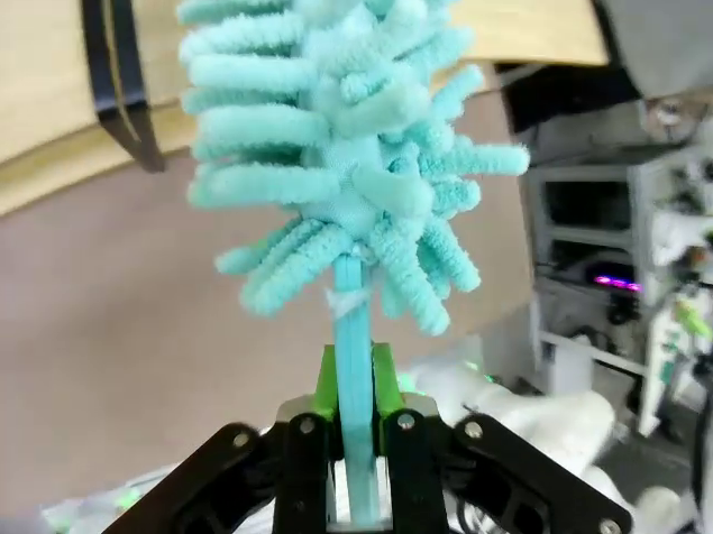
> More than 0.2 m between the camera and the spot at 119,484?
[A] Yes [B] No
A
